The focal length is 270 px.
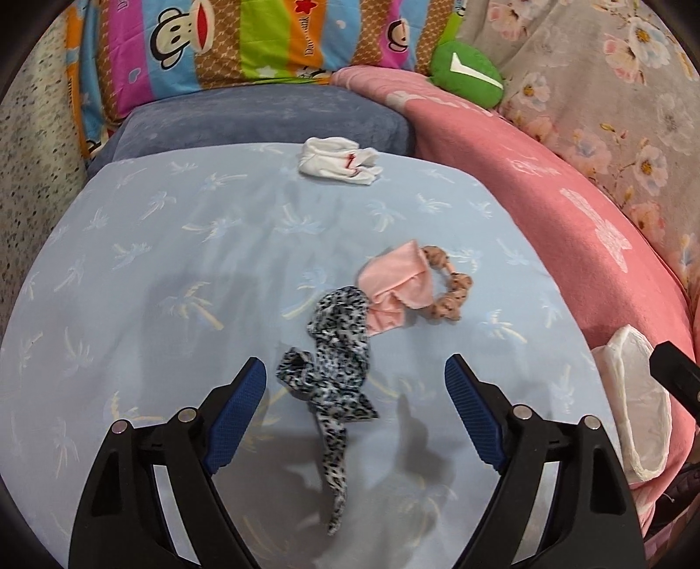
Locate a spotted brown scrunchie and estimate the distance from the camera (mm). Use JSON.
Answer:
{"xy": [451, 296], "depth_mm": 208}

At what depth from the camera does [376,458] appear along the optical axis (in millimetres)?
134

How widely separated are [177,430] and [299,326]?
121 millimetres

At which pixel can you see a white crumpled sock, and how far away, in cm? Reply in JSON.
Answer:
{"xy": [337, 161], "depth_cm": 29.6}

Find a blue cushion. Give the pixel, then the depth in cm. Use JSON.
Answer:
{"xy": [263, 123], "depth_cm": 43.2}

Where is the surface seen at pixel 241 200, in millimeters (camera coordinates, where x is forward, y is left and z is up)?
(249, 118, 88)

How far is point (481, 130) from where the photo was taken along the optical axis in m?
0.52

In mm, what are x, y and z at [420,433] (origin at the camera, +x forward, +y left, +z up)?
(148, -40, -92)

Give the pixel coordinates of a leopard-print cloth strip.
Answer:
[335, 377]

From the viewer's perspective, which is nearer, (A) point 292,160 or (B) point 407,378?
(B) point 407,378

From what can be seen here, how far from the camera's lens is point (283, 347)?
16.7cm

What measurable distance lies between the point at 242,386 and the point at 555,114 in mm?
1259

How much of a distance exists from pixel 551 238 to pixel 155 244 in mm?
569

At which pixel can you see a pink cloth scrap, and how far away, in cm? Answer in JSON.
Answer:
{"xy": [392, 287], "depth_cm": 18.8}

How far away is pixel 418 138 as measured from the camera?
61.3 centimetres

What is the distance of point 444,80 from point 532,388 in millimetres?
1190

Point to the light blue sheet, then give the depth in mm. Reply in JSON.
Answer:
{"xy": [175, 272], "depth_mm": 181}

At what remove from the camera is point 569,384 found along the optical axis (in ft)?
0.61

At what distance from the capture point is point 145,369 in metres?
0.13

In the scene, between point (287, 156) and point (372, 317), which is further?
point (287, 156)

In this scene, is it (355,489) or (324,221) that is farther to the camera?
(324,221)

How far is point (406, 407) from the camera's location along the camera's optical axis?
158 millimetres

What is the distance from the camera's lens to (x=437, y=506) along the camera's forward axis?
4.62 inches
